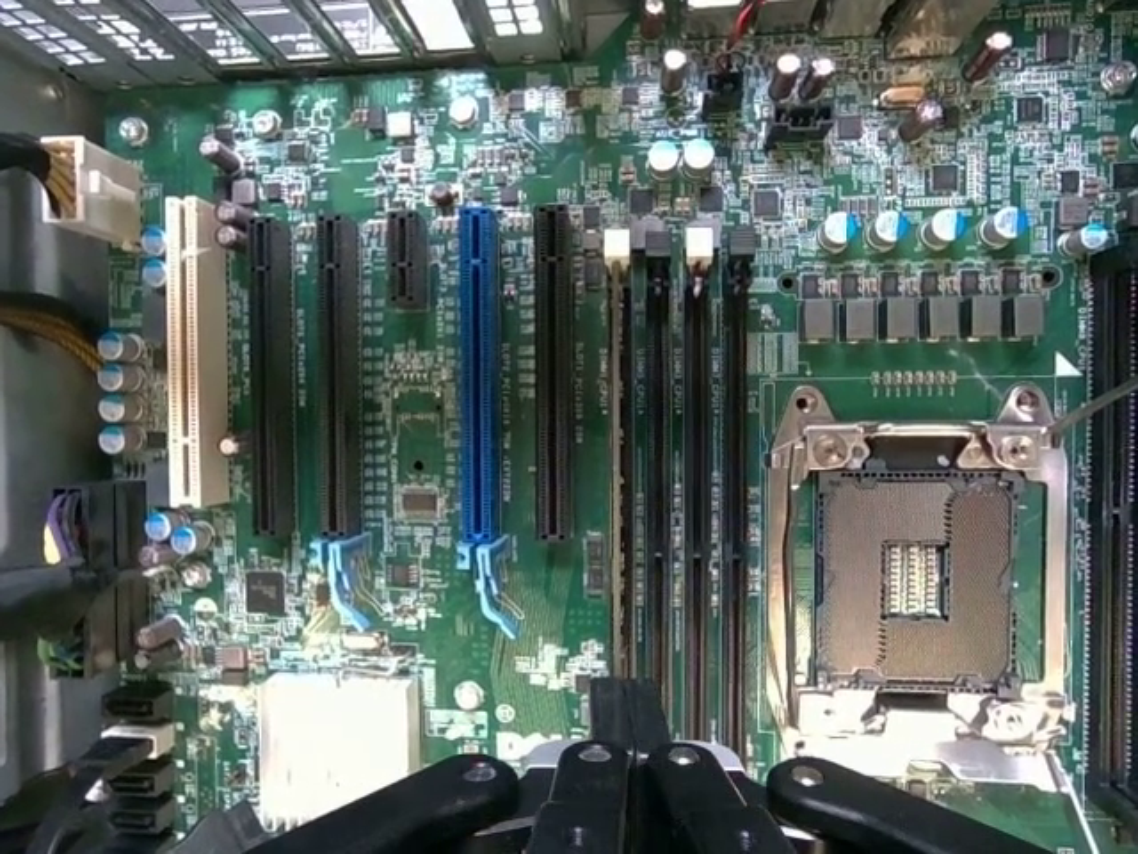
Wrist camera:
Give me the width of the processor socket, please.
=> From the image, the width of the processor socket is estimated at 7.8 cm.
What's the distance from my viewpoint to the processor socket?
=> The range from the camera to the processor socket is 18.5 cm.
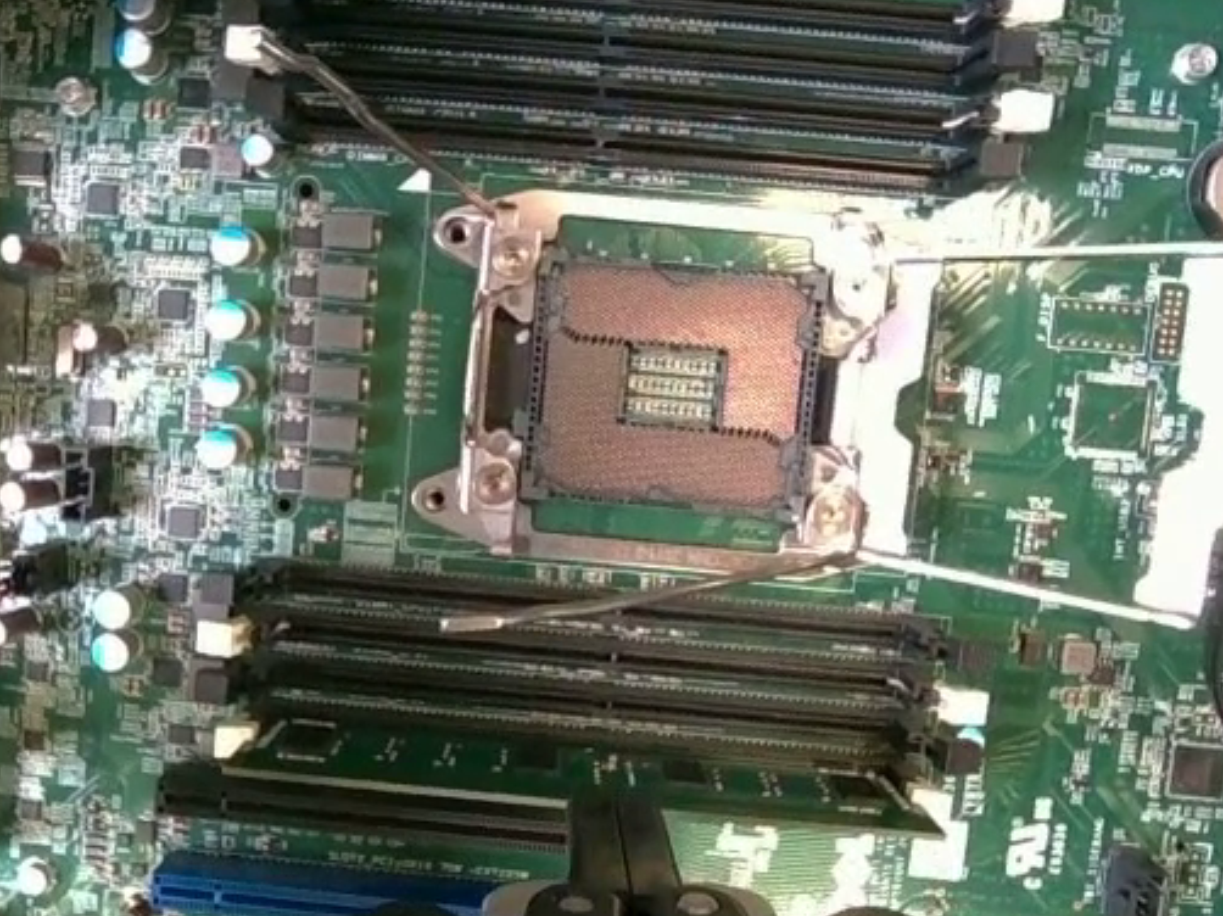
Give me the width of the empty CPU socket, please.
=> From the image, the width of the empty CPU socket is estimated at 5.8 cm.
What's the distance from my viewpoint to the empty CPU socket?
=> The range from the camera to the empty CPU socket is 20.1 cm.
